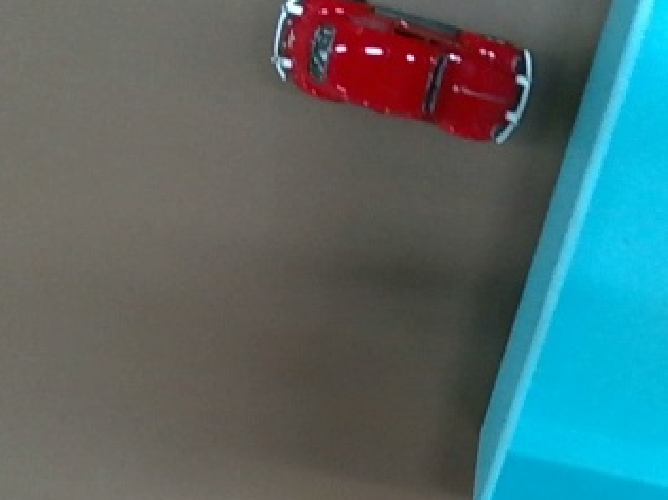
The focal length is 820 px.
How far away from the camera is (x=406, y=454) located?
47.0 centimetres

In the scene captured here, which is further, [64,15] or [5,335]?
[5,335]

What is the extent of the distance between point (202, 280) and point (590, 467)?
0.797ft

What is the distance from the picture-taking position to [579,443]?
452 mm

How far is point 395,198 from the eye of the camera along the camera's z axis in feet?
1.363

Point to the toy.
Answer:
(401, 68)

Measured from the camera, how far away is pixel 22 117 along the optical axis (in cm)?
42.6

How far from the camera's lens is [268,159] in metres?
0.417

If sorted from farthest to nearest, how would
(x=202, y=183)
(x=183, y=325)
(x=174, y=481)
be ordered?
(x=174, y=481) → (x=183, y=325) → (x=202, y=183)

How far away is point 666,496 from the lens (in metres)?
0.443

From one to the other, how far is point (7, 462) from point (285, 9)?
0.328 metres

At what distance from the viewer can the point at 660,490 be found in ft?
1.470

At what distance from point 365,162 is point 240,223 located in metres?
0.074

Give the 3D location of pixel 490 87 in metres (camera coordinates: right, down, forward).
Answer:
(0.069, -0.070, 0.359)

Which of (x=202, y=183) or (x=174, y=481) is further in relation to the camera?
(x=174, y=481)

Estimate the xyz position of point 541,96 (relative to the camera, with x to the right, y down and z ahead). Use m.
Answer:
(0.098, -0.072, 0.387)

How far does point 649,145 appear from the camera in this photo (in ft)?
1.272

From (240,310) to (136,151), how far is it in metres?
0.099
